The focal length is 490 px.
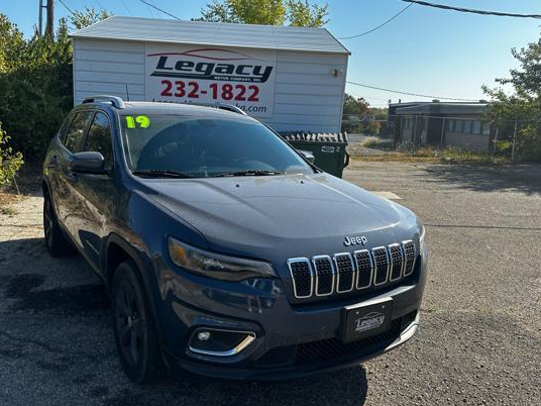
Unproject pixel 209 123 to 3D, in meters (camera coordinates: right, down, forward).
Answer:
(-0.52, -0.67, 4.13)

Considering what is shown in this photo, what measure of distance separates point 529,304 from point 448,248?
1.94 m

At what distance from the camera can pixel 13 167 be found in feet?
28.6

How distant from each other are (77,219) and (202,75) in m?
7.69

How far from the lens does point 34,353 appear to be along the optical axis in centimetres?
333

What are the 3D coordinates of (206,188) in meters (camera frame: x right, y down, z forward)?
(-0.42, -0.09, 3.17)

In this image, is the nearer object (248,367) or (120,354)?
(248,367)

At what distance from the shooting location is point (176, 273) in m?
2.50

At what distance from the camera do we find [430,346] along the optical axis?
3.75 meters

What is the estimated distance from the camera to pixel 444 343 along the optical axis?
382 cm

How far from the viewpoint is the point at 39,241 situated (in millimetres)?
6080

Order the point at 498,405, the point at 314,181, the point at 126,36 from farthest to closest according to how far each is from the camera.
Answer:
the point at 126,36, the point at 314,181, the point at 498,405

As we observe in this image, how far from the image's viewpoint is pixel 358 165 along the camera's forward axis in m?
19.5

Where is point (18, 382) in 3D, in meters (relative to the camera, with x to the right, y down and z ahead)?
(-1.56, 1.11, 2.98)

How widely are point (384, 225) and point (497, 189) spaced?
451 inches

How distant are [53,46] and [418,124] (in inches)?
1229

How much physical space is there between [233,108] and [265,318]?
10.1 ft

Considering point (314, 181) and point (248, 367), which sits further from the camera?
point (314, 181)

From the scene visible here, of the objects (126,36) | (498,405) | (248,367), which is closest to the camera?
(248,367)

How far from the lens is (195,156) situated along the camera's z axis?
3705mm

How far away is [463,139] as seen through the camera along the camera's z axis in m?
36.1

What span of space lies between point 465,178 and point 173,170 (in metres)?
14.0

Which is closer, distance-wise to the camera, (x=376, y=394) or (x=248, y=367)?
(x=248, y=367)
